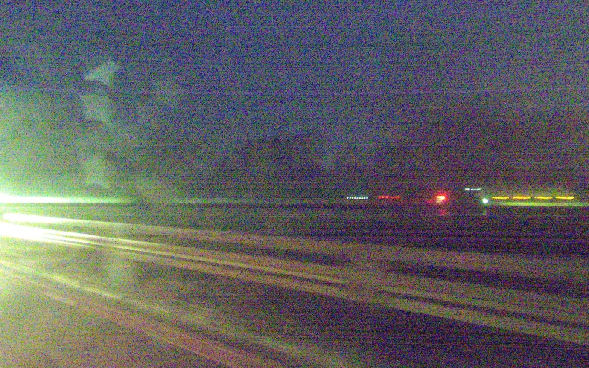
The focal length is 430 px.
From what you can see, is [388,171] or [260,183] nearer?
[388,171]

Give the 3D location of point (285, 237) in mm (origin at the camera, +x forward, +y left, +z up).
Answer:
(14471, 287, -1763)

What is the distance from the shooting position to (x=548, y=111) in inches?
283

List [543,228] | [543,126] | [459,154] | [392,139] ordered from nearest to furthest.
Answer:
[543,126], [543,228], [459,154], [392,139]

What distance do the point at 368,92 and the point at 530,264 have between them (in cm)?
410

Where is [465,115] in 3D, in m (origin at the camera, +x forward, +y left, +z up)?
(7.83, -3.14, 1.23)

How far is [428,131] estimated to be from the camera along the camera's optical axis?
768 cm

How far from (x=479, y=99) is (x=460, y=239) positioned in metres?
2.54

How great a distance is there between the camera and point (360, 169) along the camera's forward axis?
9.61 metres

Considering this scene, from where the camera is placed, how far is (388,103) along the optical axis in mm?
7245

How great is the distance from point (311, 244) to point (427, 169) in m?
5.50

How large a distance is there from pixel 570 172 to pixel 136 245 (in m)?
10.7

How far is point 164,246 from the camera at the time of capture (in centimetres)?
1199

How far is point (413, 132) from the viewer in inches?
358

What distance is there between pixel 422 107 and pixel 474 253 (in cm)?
289

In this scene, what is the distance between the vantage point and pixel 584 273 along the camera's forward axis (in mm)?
7606

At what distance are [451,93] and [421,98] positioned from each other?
157 cm

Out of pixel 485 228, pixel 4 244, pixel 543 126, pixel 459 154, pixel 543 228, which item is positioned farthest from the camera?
pixel 4 244

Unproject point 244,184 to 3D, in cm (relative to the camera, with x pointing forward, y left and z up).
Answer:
(7800, 916, -13)

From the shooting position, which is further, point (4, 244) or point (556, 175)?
point (4, 244)

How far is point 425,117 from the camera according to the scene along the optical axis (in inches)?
298

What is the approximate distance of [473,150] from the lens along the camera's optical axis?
25.1ft
